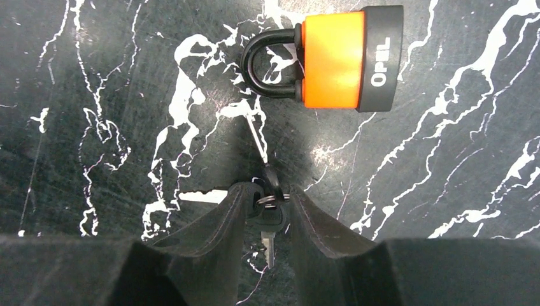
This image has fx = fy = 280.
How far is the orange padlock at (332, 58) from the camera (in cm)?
12.9
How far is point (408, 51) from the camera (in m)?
0.140
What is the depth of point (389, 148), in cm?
16.0
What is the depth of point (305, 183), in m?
0.169
